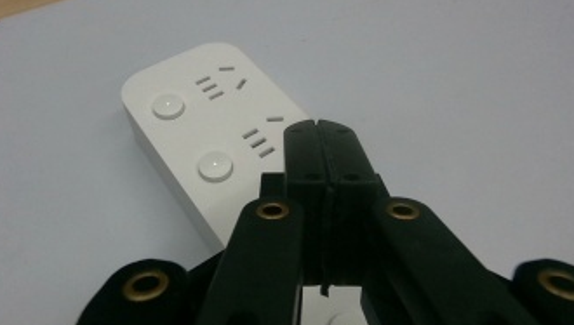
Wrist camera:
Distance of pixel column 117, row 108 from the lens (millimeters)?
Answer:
About 223mm
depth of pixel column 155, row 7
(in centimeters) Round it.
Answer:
About 28cm
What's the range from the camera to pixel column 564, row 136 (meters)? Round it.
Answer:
About 0.22m
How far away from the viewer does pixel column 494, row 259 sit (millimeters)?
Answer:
About 176mm
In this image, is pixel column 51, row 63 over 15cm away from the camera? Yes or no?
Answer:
Yes
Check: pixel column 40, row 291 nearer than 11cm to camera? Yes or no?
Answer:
No
